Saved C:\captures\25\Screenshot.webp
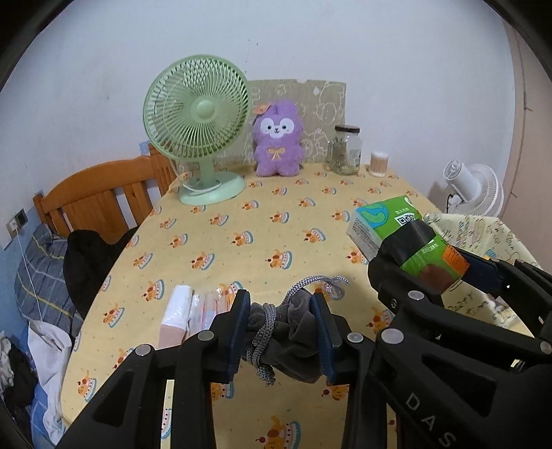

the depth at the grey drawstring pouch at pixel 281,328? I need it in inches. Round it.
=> 4 in
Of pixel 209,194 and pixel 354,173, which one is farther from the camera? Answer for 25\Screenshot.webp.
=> Pixel 354,173
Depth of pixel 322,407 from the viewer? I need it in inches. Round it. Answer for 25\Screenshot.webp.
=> 6 in
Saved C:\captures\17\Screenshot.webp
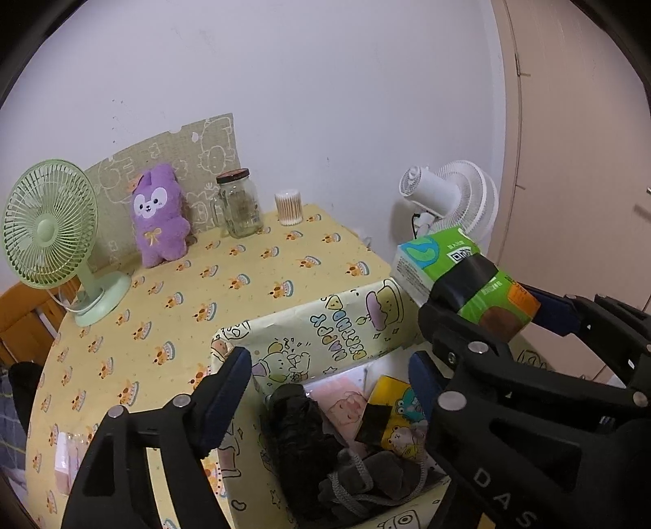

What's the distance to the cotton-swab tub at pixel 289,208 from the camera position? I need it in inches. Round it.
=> 21 in
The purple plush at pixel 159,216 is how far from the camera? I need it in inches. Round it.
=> 17 in
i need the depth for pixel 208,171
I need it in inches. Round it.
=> 20 in
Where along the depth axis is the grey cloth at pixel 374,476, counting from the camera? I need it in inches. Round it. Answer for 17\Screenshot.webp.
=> 4 in
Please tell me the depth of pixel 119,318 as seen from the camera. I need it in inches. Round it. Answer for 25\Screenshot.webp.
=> 9 in
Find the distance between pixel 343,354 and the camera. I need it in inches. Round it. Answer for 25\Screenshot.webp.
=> 3 in
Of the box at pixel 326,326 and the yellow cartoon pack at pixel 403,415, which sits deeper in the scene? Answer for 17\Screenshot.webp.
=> The box
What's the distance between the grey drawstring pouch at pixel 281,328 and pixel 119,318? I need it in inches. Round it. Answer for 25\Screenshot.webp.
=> 10 in
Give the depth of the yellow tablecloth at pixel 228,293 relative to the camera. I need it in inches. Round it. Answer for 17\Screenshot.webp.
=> 14 in
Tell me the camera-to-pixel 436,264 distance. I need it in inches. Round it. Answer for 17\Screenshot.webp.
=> 4 in
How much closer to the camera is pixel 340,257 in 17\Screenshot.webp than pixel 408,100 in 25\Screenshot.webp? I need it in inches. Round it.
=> 4 in
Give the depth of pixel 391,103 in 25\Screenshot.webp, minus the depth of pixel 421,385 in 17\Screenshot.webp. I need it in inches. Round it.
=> 17 in
